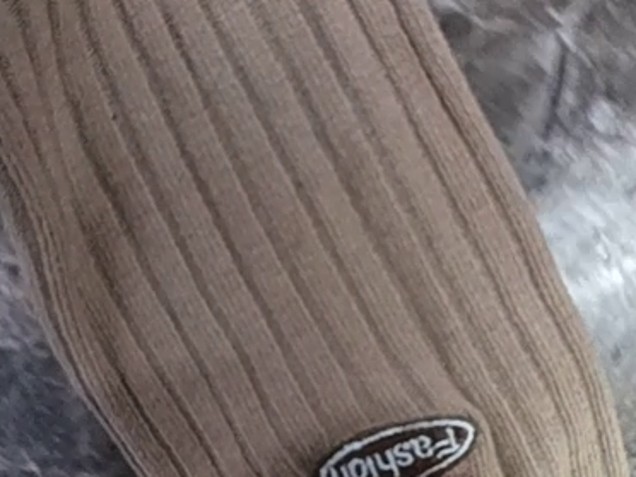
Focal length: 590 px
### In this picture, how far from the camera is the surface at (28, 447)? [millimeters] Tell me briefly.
In camera coordinates, the surface at (28, 447) has a depth of 96 mm.

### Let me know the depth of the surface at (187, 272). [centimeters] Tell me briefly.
Along the camera's viewing axis, the surface at (187, 272) is 8.7 cm out.

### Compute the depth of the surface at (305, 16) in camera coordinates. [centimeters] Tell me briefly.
The distance from the camera to the surface at (305, 16) is 8.2 cm.

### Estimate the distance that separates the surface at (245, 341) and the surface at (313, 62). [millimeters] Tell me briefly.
The Euclidean distance from the surface at (245, 341) to the surface at (313, 62) measures 43 mm.

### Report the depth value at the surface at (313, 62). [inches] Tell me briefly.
The surface at (313, 62) lies at roughly 3.3 in from the camera.

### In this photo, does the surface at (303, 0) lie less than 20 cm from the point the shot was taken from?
yes

